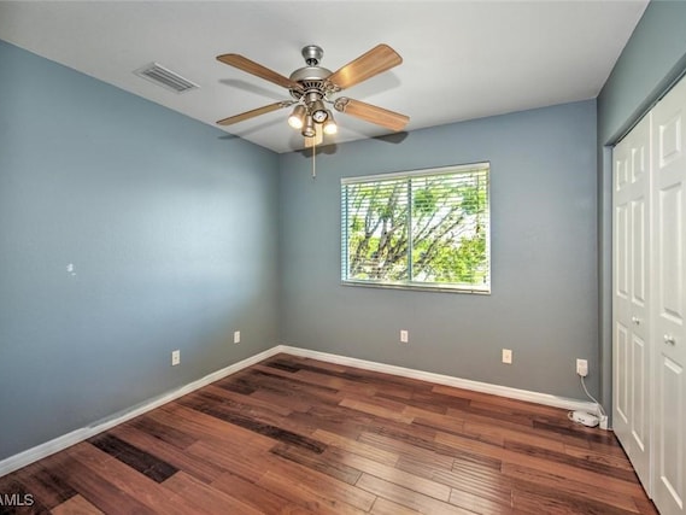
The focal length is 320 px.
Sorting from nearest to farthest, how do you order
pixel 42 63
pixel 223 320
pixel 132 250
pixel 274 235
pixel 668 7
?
1. pixel 668 7
2. pixel 42 63
3. pixel 132 250
4. pixel 223 320
5. pixel 274 235

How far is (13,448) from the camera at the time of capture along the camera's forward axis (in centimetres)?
187

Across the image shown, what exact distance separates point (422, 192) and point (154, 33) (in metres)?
2.40

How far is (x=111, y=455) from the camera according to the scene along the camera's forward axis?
202cm

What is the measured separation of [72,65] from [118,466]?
2.54 meters

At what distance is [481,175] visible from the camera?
116 inches

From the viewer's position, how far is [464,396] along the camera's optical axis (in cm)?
287

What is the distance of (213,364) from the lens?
10.5 ft

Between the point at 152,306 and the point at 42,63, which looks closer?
the point at 42,63

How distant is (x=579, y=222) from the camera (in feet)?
8.57

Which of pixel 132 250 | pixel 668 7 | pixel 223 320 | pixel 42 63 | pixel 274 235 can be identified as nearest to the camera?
pixel 668 7

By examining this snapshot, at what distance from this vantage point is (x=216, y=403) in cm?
272

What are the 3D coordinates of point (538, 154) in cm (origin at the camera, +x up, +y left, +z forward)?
(86, -163, 274)

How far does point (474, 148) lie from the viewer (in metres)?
2.96

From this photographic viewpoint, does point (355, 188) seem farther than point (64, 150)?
Yes

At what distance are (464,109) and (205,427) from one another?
10.6ft

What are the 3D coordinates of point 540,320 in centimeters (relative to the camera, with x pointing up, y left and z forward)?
(-53, -166, 275)

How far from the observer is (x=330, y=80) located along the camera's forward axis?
1.67 meters

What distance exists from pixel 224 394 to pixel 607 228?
3294 mm

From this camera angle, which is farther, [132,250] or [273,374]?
[273,374]

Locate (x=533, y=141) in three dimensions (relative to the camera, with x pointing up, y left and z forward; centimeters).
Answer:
(97, -159, 275)

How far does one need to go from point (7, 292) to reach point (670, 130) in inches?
140

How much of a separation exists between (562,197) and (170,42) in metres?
2.99
